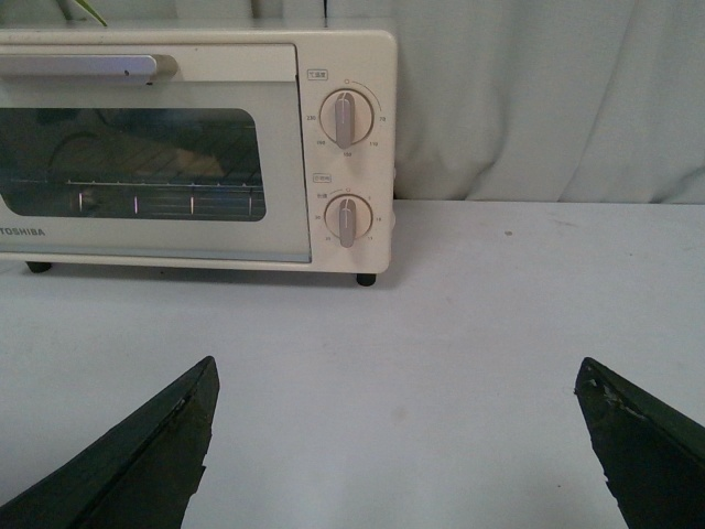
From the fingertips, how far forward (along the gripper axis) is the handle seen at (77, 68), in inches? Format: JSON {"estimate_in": 8.7}
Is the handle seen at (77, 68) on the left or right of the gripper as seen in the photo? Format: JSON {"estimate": "left"}
